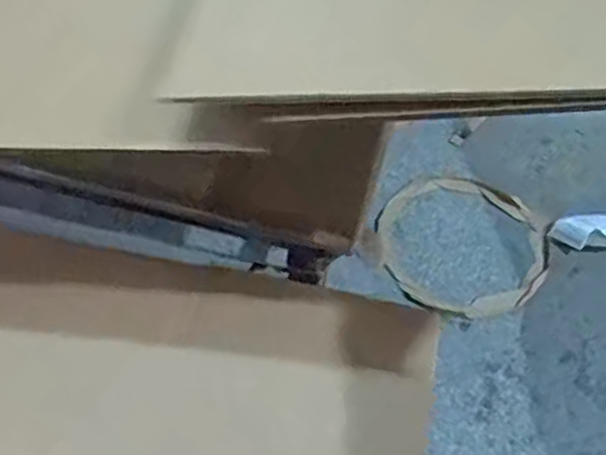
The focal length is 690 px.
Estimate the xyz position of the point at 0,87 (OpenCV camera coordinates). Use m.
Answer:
(-0.573, -0.265, 1.298)

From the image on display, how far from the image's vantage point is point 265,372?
2.114ft

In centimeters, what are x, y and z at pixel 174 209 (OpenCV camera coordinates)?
(-14.9, -2.1, 80.2)

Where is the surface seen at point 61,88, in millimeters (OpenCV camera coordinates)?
(-471, -271, 1336)

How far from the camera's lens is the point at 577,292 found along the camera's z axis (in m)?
1.547

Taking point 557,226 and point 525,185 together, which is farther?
point 525,185

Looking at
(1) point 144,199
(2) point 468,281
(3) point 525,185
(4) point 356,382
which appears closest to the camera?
(4) point 356,382

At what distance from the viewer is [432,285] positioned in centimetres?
156.0

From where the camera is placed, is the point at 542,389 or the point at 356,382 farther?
the point at 542,389

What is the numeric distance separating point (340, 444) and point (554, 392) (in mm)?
961

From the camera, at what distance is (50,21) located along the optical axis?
1283 millimetres

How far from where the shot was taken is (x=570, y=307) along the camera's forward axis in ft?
5.038

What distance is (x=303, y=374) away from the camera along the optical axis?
2.126ft

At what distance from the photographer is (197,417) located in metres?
0.614

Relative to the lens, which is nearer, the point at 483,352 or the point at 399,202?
the point at 483,352

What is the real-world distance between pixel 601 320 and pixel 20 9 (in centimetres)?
134.3

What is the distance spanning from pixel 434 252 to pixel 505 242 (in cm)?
17.0

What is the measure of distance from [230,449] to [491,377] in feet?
3.186

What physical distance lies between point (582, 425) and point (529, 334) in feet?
0.686

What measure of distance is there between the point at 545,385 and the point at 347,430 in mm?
957

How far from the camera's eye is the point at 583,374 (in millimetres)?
1459

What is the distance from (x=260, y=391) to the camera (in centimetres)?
63.5

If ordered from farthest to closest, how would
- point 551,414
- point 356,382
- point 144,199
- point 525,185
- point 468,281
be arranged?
point 525,185
point 468,281
point 551,414
point 144,199
point 356,382
